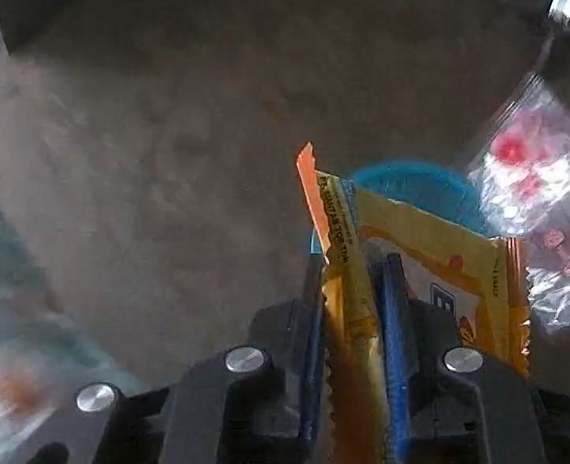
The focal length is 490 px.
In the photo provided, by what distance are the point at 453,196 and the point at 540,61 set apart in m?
0.693

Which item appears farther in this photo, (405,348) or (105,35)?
(105,35)

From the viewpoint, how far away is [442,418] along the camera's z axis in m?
0.076

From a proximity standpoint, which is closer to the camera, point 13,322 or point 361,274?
point 361,274

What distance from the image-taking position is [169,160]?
0.868m

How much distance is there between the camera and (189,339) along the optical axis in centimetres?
71.1

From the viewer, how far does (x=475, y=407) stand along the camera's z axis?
0.240 feet

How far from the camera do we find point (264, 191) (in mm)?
846

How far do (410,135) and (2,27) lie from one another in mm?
968

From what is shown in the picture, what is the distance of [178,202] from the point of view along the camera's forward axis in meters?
0.827

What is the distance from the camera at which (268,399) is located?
0.271 ft

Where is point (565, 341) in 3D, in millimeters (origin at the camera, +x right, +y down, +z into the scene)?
(463, 204, 712)

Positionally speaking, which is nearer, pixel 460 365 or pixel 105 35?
pixel 460 365

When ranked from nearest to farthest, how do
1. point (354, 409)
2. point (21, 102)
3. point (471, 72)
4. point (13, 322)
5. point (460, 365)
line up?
point (460, 365), point (354, 409), point (13, 322), point (21, 102), point (471, 72)

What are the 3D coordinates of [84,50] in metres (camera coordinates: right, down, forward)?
(-0.482, -0.398, 1.010)

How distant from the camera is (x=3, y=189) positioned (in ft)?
2.681

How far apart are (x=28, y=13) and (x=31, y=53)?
101 millimetres

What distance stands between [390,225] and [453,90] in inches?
38.56

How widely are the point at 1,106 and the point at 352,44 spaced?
82.2 cm

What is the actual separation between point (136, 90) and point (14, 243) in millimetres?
720

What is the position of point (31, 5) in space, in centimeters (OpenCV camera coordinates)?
(-64.0, -50.7, 96.9)

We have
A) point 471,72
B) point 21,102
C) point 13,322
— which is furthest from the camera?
point 471,72

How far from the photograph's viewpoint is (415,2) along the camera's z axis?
1.159 m
